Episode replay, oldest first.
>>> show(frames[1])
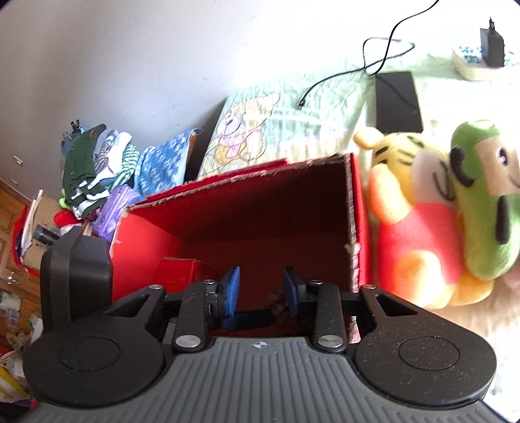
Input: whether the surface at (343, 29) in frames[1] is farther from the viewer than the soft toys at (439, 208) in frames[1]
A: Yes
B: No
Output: A
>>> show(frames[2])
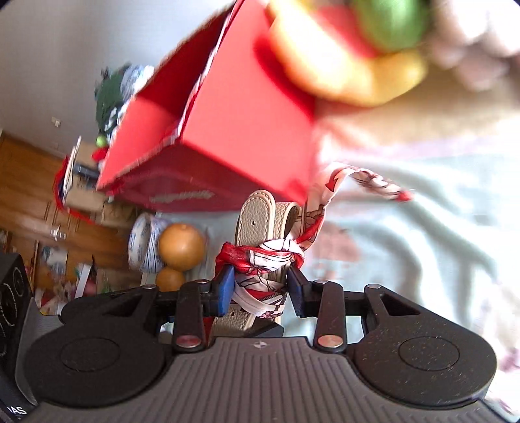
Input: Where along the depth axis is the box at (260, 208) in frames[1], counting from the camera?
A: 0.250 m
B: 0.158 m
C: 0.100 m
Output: A
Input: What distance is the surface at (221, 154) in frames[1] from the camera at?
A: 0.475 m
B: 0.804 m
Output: A
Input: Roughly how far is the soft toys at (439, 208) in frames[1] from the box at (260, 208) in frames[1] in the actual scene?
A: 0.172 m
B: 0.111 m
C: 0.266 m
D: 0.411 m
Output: A
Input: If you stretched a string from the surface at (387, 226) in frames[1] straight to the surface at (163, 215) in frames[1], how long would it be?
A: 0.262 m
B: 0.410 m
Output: A
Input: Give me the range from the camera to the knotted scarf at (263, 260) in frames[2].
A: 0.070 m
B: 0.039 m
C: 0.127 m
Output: C
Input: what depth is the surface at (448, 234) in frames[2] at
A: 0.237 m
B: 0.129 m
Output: B
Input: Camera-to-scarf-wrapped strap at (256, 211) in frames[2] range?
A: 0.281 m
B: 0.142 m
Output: B
